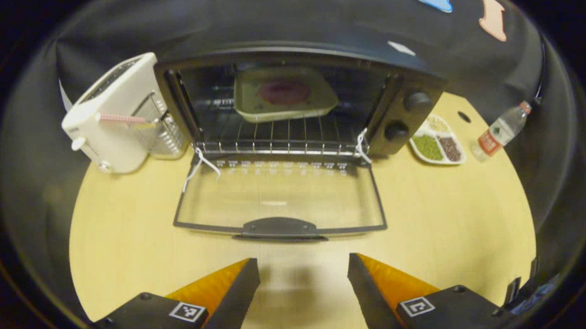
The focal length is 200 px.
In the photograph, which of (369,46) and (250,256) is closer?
(369,46)

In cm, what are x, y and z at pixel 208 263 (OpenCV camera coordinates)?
(-11.4, 14.9, 22.0)

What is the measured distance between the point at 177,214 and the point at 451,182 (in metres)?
0.476

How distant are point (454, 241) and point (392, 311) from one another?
0.299 m

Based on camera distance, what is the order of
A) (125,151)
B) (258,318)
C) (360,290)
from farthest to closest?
(125,151) > (258,318) > (360,290)

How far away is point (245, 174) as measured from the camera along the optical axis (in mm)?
301

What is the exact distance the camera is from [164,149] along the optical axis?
0.290m

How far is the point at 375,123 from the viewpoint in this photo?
0.259 meters

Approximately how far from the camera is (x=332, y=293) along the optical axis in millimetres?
201

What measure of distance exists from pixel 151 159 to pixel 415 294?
1.415ft

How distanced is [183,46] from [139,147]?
0.223 meters

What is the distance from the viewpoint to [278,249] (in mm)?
238

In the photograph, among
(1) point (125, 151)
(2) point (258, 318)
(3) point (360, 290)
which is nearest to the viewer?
(3) point (360, 290)

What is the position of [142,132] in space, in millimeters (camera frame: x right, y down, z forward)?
(-242, -60, 252)

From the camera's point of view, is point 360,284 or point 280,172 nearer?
point 360,284

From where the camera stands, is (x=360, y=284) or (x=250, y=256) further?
(x=250, y=256)

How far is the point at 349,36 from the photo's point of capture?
205mm

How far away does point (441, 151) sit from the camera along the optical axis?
0.338m

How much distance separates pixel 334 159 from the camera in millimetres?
289

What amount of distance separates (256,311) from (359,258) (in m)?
0.170

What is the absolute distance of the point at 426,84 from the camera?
0.180 metres

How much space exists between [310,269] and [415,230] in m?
0.174

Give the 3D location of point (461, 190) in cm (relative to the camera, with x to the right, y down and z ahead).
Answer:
(34.0, 5.6, 29.4)
